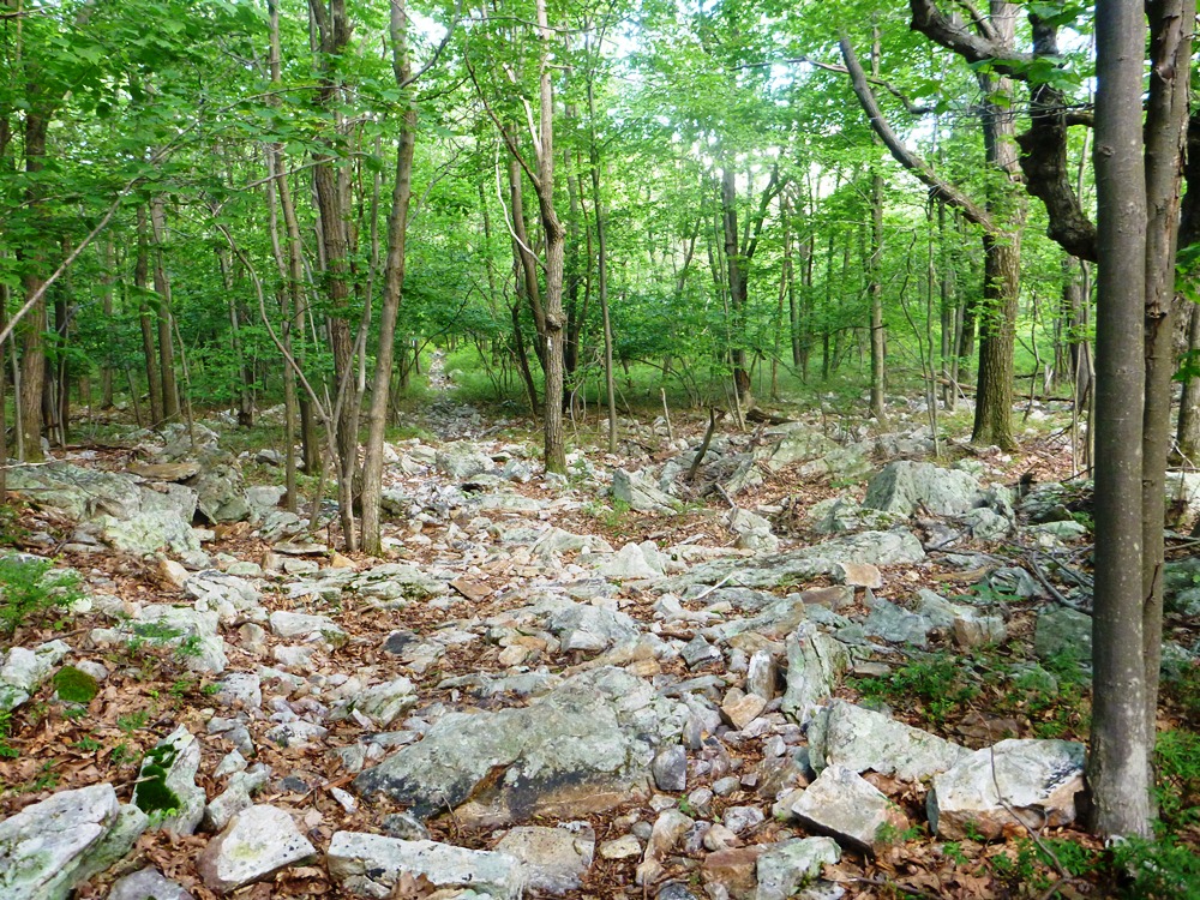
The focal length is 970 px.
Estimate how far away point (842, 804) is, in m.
3.052
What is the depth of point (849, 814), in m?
3.052
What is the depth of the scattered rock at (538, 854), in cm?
289.1
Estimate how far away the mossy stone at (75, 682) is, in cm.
448.0
